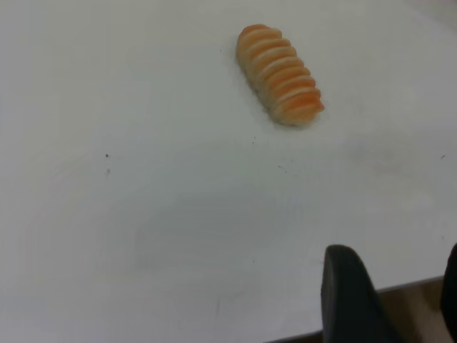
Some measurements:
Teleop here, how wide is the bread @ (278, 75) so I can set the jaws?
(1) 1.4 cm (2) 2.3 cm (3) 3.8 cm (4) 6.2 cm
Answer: 4
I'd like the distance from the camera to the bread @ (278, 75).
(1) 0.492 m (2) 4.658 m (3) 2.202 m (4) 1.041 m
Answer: 1
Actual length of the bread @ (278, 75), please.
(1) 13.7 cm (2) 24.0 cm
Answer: 1
